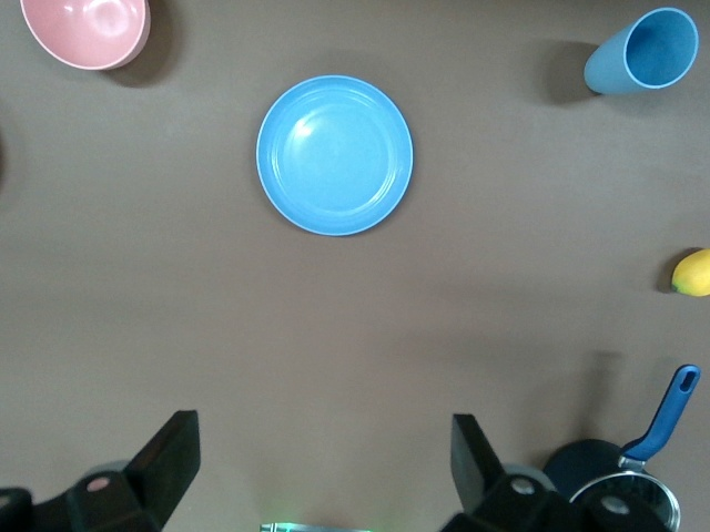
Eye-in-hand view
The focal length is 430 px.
How much distance separates the camera from the point at (179, 499) in mm?
Answer: 134
Find the distance between the point at (146, 238) and the camera. In mm, please.
Answer: 587
Compute the norm of the vector from the point at (572, 79) to the point at (71, 303). In mm, please.
Answer: 748
depth from camera for the point at (511, 99)
In mm, please.
Answer: 554
1000 millimeters: is the point at (647, 51) farther than that from the camera? True or false?
Answer: False
what is distance between the point at (511, 99) and the point at (146, 238)
In mm, please.
Answer: 522
Need depth of the point at (572, 79) from the camera. In mm, please.
Answer: 550
Please tell me the depth of the point at (673, 464) as seen from the camera. In mm, please.
Answer: 678
